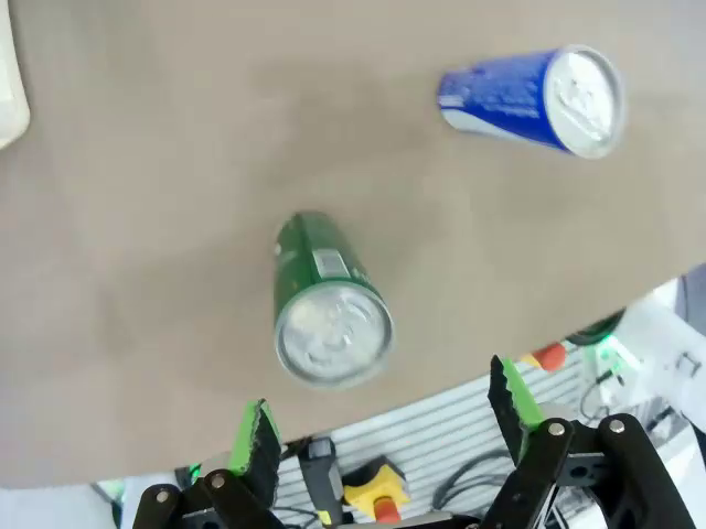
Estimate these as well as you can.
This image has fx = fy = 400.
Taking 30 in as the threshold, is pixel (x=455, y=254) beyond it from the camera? No
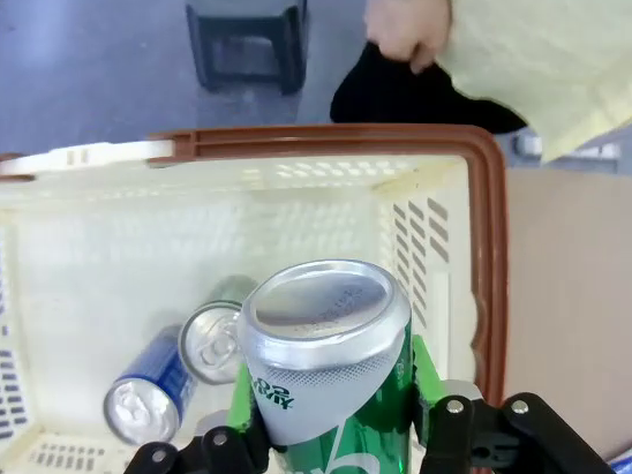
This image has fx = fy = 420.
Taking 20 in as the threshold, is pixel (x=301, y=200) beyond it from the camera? No
